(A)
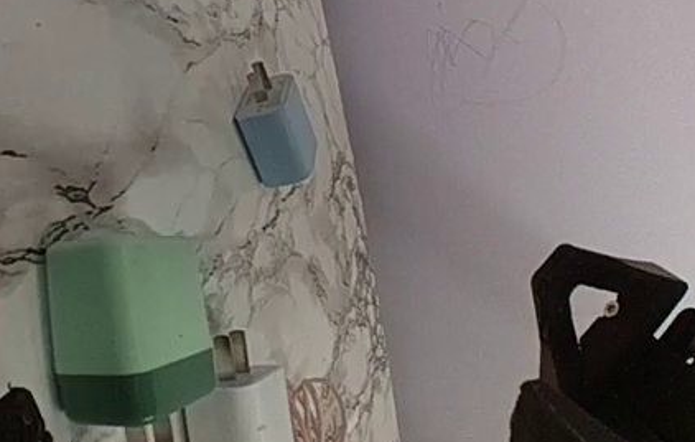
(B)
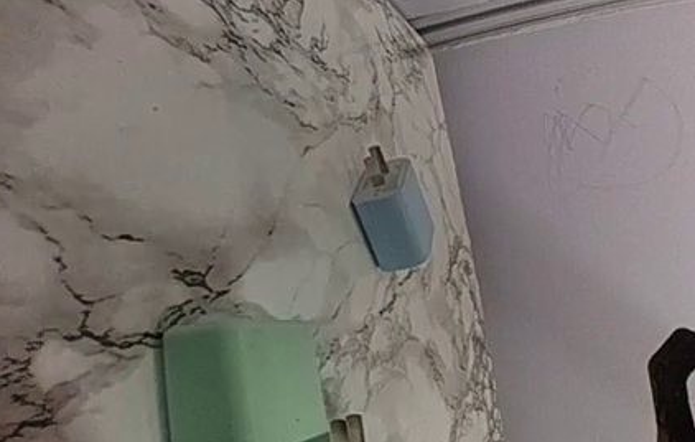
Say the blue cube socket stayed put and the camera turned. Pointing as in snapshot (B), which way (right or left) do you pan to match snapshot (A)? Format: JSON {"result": "right"}
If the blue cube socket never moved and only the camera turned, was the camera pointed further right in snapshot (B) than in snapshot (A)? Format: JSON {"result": "no"}
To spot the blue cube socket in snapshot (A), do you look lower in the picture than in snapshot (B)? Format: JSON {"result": "no"}
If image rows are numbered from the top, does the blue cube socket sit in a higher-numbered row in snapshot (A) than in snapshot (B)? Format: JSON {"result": "no"}
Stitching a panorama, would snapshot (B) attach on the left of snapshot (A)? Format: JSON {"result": "yes"}
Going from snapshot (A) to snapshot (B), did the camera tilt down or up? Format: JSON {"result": "up"}
